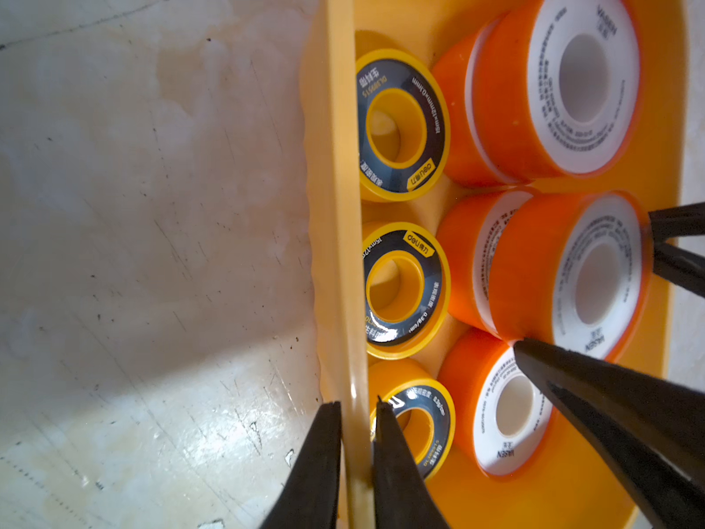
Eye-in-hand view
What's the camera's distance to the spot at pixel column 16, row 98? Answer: 3.2 inches
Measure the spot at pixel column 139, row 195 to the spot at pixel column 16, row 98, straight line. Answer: 1.5 inches
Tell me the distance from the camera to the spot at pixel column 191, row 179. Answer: 4.1 inches
